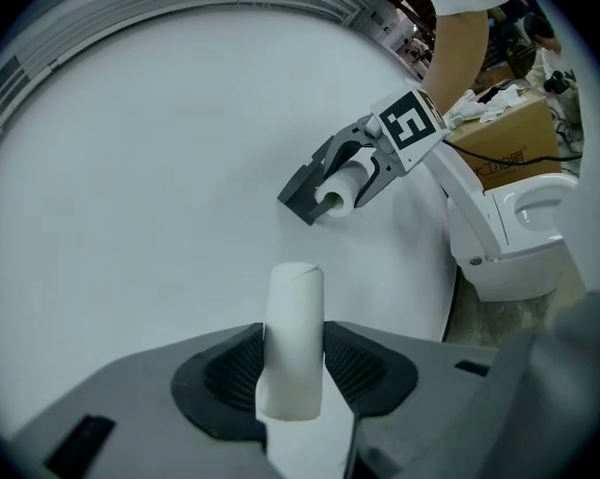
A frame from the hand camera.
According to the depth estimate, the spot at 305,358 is 8.2 centimeters from the camera.
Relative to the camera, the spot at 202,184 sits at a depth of 27.0 centimeters.
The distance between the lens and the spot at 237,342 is 6.1 centimeters.
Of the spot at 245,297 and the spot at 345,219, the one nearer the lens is the spot at 245,297.
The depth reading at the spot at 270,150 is 34.4 centimeters.
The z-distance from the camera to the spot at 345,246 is 38.5 centimeters.
